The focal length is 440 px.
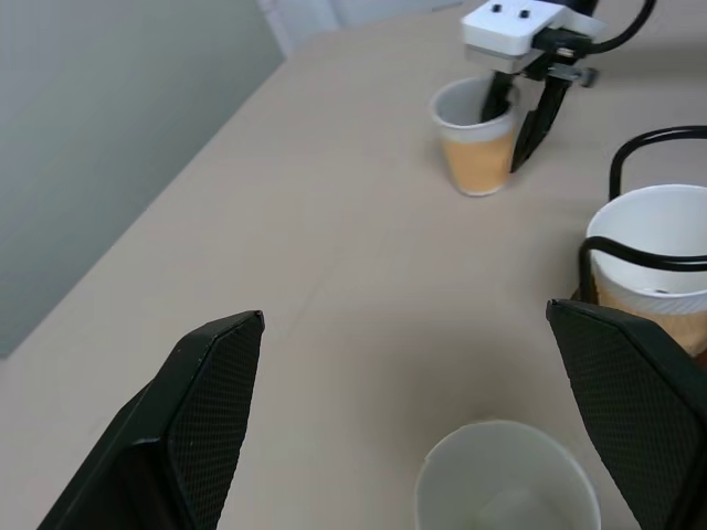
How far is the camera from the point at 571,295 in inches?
12.16

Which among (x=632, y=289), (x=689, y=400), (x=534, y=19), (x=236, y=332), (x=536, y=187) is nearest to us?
(x=689, y=400)

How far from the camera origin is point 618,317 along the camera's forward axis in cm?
8.1

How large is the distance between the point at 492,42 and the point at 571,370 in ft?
0.843

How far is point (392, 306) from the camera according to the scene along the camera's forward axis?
0.366 meters

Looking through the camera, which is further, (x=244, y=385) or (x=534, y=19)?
(x=534, y=19)

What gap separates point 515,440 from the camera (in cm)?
20.2

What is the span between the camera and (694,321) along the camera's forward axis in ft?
0.689

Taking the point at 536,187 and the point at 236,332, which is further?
the point at 536,187

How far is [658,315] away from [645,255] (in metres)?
0.032

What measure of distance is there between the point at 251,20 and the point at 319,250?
0.741 meters

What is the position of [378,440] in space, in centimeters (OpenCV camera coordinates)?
(1.7, 12.0, 29.9)

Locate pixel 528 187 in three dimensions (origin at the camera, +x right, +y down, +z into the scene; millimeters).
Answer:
(155, -71, 384)

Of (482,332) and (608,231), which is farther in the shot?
(482,332)

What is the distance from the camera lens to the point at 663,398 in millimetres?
64

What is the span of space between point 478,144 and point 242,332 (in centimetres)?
30.6

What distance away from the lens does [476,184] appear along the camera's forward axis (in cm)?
38.8

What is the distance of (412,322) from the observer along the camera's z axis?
34.9 cm

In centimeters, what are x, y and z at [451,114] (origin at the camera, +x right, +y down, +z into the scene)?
(8.7, -13.5, 38.5)

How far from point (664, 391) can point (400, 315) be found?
295 mm

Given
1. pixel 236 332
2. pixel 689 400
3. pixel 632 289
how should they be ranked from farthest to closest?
1. pixel 632 289
2. pixel 236 332
3. pixel 689 400

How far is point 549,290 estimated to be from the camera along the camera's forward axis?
1.043 feet

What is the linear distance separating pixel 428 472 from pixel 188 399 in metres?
0.169
